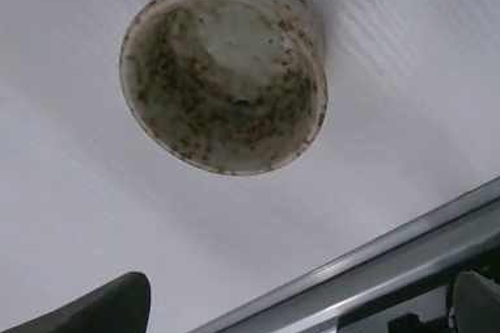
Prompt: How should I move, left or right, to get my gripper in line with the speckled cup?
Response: Left.

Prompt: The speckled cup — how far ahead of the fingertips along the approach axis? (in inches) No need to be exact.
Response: 4 inches.

